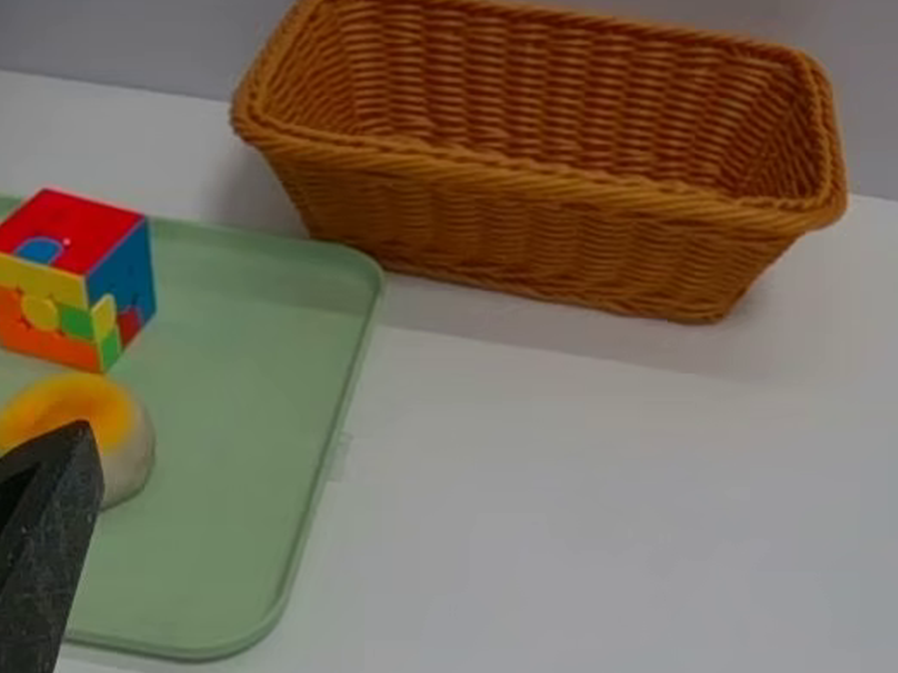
the orange basket tip-to-tip length: 28.7 centimetres
the orange basket depth value: 49.6 centimetres
